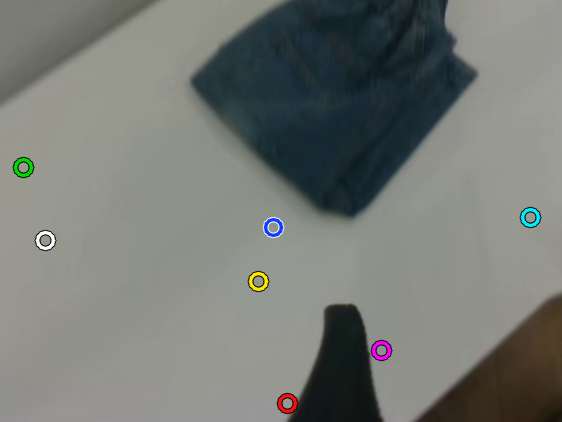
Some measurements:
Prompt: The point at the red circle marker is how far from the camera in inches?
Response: 18.9

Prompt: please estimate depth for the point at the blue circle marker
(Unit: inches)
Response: 21.1

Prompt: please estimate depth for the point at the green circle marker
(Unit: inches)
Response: 22.2

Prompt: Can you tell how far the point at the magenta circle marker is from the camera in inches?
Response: 19.5

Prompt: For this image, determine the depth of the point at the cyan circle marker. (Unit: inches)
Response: 20.7

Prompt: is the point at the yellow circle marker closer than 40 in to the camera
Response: yes

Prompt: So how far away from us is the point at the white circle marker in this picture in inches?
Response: 21.1

